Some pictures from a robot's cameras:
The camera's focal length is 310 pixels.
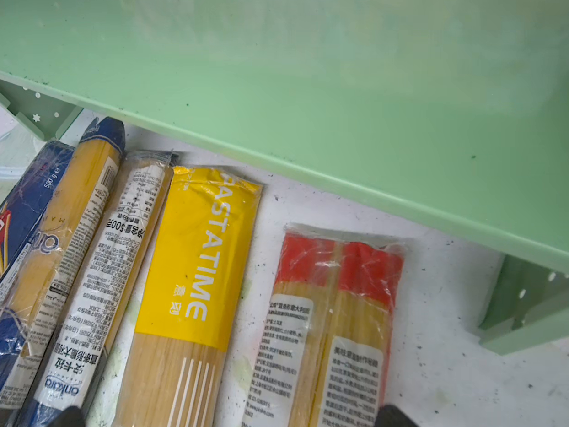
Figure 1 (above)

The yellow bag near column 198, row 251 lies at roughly 238 millimetres from the camera.
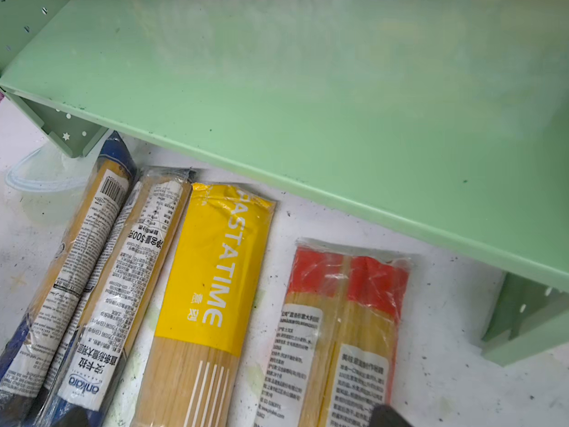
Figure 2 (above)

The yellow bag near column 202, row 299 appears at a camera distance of 240 millimetres.
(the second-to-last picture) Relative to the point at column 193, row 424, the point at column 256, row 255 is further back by 81 millimetres.
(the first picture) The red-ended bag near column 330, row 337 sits 197 millimetres from the camera.
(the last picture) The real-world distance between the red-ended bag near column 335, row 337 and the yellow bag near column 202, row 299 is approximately 105 millimetres.
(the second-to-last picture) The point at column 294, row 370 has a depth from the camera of 190 millimetres.
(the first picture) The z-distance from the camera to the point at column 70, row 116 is 386 millimetres.
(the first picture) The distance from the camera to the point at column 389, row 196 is 133 millimetres.
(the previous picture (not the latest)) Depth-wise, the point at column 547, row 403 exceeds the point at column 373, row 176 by 63 millimetres.
